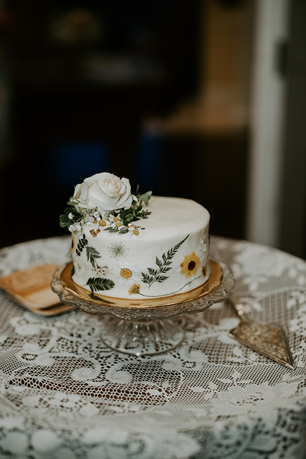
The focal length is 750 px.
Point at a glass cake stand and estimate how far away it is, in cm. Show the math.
Position in the image: (144, 313)
Edge pixels: (62, 302), (227, 296)
Apparent size = sqrt((227 - 62)**2 + (302 - 296)**2) = 165 px
Physical size ~ 24.6 cm
Depth = focal length * physical size / apparent size = 750 * 24.6 / 165 = 111.8 cm
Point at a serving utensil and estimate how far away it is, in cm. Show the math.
Position in the image: (261, 336)
Edge pixels: (228, 299), (294, 364)
Apparent size = sqrt((294 - 228)**2 + (364 - 299)**2) = 93 px
Physical size ~ 14.3 cm
Depth = focal length * physical size / apparent size = 750 * 14.3 / 93 = 115.3 cm
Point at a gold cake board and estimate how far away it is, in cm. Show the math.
Position in the image: (143, 302)
Edge pixels: (69, 292), (219, 284)
Apparent size = sqrt((219 - 69)**2 + (292 - 284)**2) = 150 px
Physical size ~ 21.7 cm
Depth = focal length * physical size / apparent size = 750 * 21.7 / 150 = 108.5 cm
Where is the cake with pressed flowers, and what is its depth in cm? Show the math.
Position in the image: (135, 241)
Edge pixels: (60, 217), (209, 265)
Apparent size = sqrt((209 - 60)**2 + (265 - 217)**2) = 157 px
Physical size ~ 22.3 cm
Depth = focal length * physical size / apparent size = 750 * 22.3 / 157 = 106.5 cm
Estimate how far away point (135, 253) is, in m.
1.050
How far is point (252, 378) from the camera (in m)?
1.054
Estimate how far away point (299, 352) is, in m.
1.101
